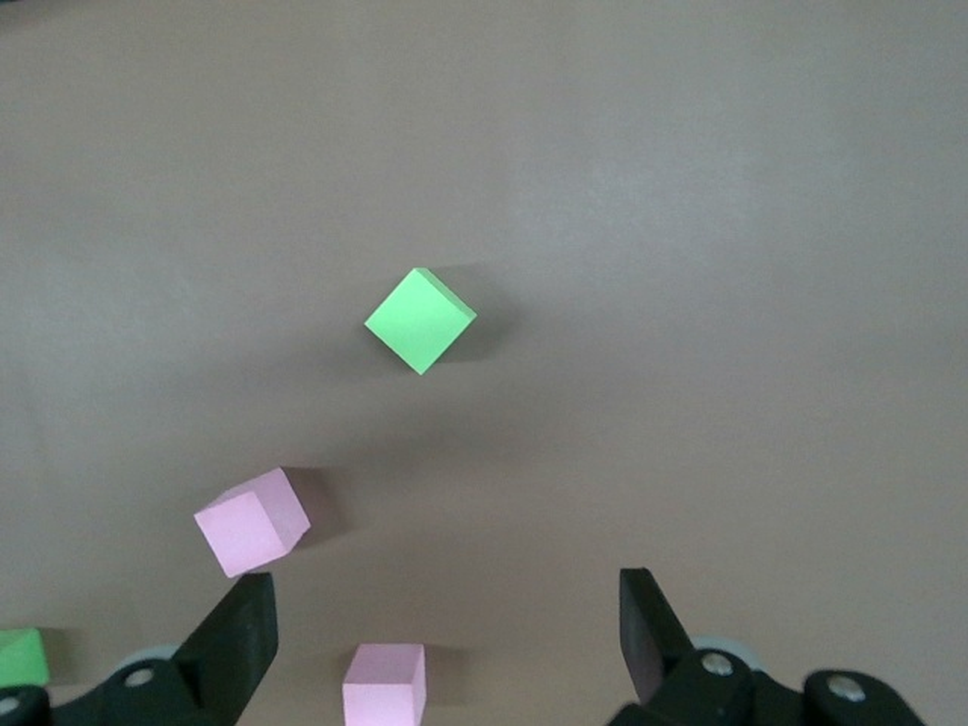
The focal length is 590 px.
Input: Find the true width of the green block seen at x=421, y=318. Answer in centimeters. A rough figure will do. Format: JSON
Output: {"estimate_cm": 6}
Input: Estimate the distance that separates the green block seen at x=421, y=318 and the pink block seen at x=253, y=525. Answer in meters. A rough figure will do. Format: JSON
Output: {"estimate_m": 0.23}
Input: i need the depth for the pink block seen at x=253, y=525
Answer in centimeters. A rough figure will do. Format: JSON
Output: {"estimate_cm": 49}
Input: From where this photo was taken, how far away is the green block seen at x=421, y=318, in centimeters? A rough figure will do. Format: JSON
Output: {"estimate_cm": 46}
